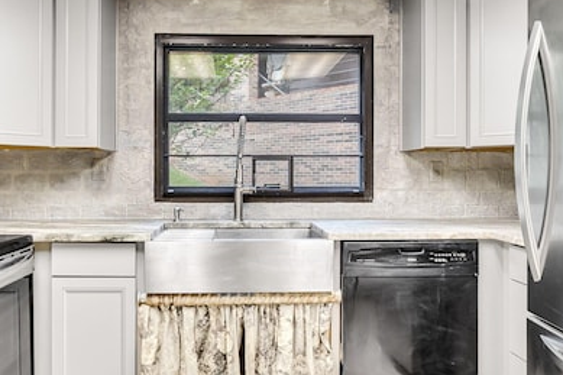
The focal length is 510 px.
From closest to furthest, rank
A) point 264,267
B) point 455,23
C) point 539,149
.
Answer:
1. point 539,149
2. point 264,267
3. point 455,23

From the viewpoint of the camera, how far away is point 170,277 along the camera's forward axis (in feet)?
7.04

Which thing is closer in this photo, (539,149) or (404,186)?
(539,149)

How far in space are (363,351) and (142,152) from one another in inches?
62.1

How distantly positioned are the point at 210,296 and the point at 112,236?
492mm

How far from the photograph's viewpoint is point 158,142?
113 inches

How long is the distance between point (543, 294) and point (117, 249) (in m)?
1.58

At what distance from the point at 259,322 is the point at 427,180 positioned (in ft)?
4.58

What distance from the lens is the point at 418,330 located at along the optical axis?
7.63 feet

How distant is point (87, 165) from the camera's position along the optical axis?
2799 mm

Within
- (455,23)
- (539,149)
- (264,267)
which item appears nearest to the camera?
(539,149)

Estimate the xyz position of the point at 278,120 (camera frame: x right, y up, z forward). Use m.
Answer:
(-0.02, 0.39, 2.95)

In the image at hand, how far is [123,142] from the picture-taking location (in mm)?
2843

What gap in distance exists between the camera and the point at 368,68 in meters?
2.98

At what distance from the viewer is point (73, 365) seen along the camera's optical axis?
2.15 meters

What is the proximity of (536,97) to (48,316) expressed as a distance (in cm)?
199

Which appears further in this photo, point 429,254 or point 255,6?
point 255,6

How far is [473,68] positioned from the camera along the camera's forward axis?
2.61m

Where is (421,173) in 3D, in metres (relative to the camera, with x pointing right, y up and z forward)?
(0.81, 0.09, 3.03)

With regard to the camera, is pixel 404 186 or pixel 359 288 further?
pixel 404 186

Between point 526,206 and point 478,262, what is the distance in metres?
0.99

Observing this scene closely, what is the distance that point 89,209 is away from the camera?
2803mm

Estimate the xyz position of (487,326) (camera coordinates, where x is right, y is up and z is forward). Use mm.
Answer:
(910, -618, 2357)
